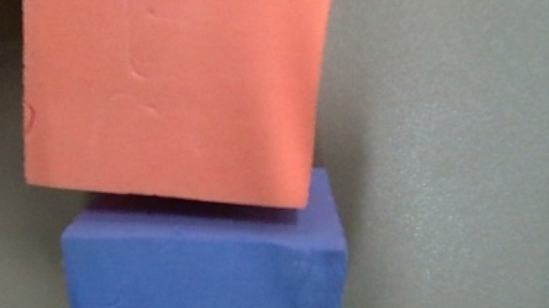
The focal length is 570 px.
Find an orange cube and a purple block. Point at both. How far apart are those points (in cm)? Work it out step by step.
Orange cube: pixel (178, 6), depth ≈ 10.5 cm
Purple block: pixel (205, 304), depth ≈ 12.5 cm
Gap in the image plane ≈ 6.0 cm
Depth gap = 12.5 - 10.5 = 2.0 cm
Straight-line distance = √(gap in the image plane² + depth gap²) = √(6.0² + 2.0²) = 6.3 cm
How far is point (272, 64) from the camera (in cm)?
10.7
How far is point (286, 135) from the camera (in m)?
0.110
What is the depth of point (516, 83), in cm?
16.4
